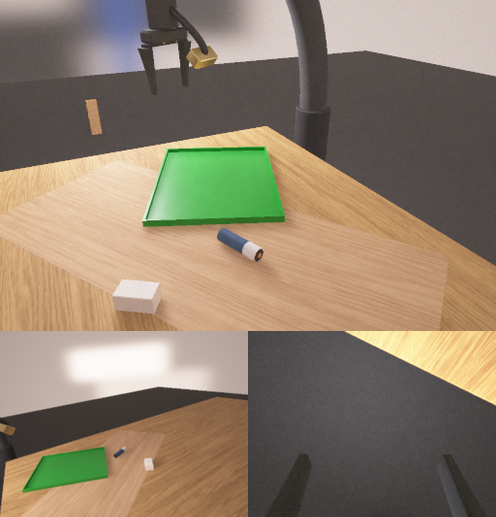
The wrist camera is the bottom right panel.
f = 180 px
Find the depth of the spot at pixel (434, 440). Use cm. About 118.6 centimeters
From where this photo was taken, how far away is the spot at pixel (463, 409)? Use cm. About 101.6 centimeters
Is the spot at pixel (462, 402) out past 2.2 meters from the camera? No
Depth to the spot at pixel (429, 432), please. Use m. About 1.140 meters
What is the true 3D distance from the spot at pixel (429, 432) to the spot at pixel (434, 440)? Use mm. About 86 millimeters
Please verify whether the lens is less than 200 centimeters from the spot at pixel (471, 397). Yes
